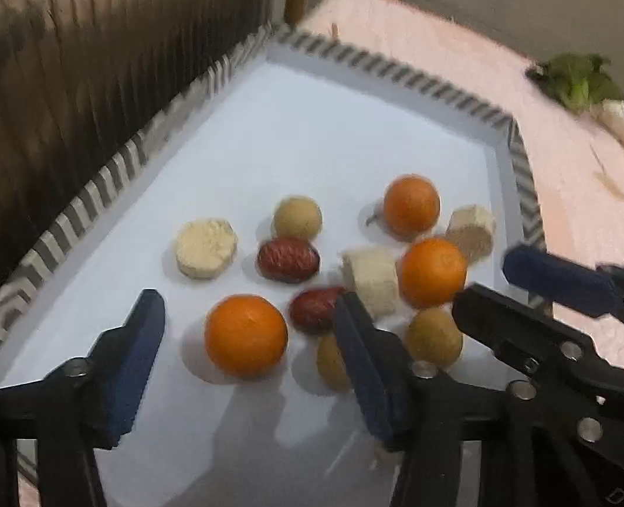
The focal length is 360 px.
* **distant one of the spot at pixel (128, 46), the spot at pixel (358, 21):** The spot at pixel (358, 21).
* **measured depth of the spot at pixel (285, 349):** 0.138 m.
* **the spot at pixel (51, 159) depth from viewpoint:** 0.238 m.
